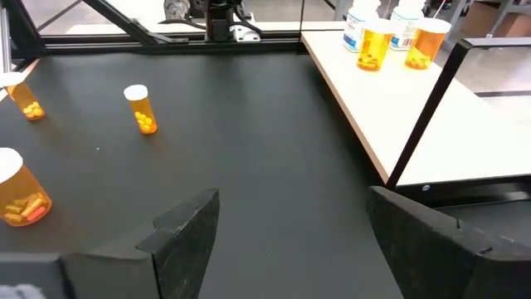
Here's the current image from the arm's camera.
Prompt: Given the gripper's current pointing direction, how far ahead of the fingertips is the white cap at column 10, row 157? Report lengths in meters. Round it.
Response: 0.12 m.

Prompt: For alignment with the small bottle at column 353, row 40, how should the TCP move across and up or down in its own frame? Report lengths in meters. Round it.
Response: 0.14 m to the right, 0.07 m up.

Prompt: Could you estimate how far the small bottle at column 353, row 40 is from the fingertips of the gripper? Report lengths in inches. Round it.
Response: 17 in.

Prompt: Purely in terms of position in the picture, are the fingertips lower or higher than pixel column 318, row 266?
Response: Higher.

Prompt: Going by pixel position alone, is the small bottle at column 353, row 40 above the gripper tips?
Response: Yes.

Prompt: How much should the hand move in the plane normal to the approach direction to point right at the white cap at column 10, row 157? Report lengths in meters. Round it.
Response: 0.24 m to the left, 0.03 m down.

